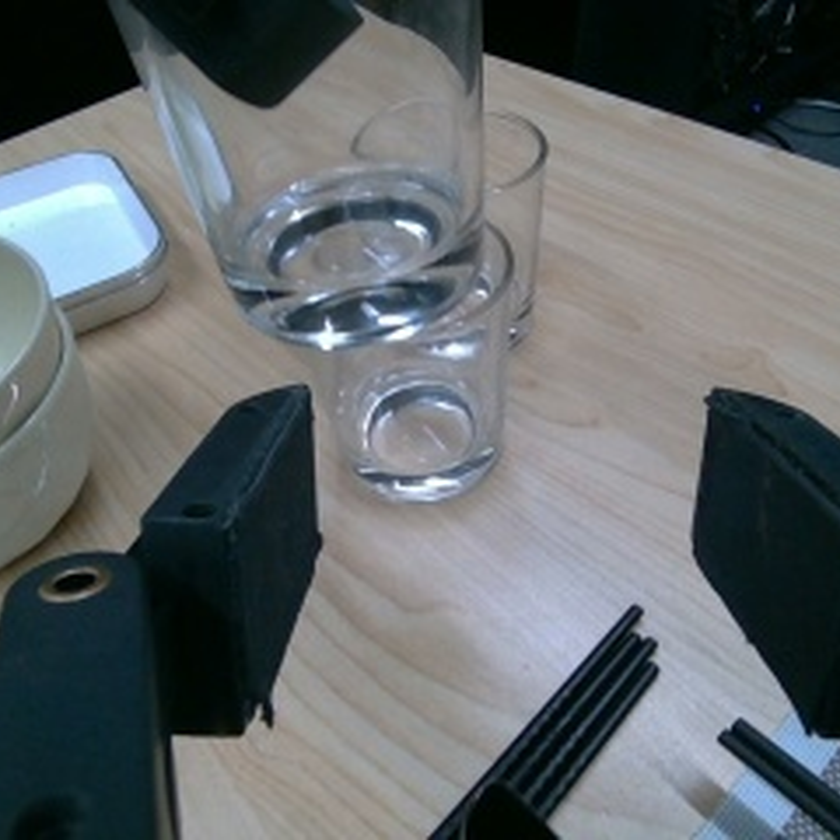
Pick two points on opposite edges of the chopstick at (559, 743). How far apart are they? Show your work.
Physical size ≈ 1.9 cm
Edges: (534, 721), (587, 767)
Size in pixels = √((587 − 534)² + (767 − 721)²) = 70 px
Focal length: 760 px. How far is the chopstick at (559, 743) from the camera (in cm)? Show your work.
Distance = focal length × physical size / size in pixels = 760 × 1.9 / 70 = 20.6 cm
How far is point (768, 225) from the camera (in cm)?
38.3
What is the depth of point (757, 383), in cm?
30.8
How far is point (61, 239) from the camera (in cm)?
41.8
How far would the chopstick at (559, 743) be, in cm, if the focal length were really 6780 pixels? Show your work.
Distance = focal length × physical size / size in pixels = 6780 × 1.9 / 70 = 184.0 cm
